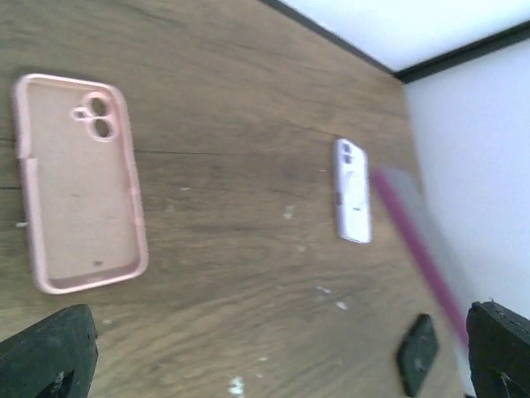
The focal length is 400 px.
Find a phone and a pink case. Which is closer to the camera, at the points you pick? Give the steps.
Phone: at (350, 158), depth: about 60.3 cm
Pink case: at (87, 240), depth: about 28.4 cm
Depths: 28.4 < 60.3
Closer to the camera: pink case
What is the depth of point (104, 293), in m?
0.29
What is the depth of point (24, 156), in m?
0.26
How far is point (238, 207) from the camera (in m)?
0.41
